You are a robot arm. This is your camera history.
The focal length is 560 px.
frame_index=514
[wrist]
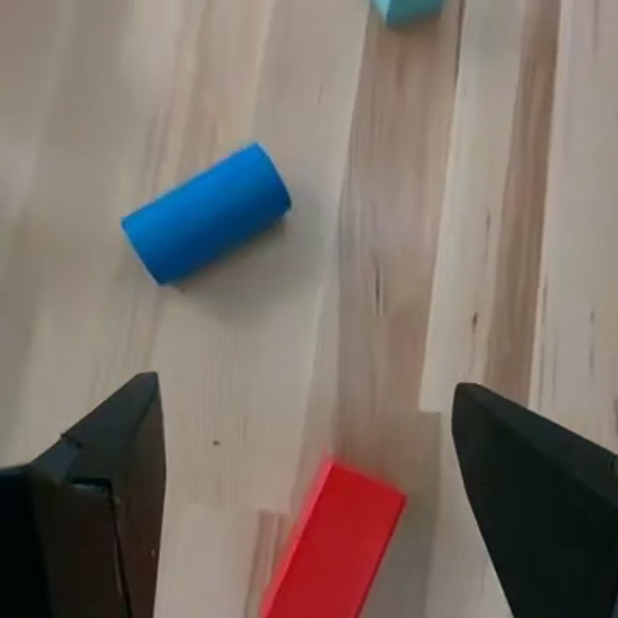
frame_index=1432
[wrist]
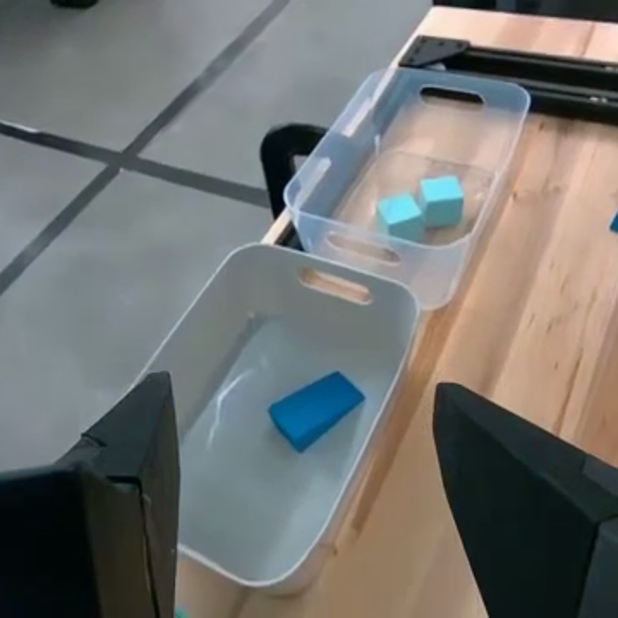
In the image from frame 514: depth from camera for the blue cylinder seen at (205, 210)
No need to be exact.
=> 21cm
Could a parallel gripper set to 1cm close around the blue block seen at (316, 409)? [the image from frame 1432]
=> Nope
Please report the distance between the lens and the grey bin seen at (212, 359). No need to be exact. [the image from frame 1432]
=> 40cm
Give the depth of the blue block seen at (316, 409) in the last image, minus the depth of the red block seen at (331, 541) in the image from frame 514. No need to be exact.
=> 18cm
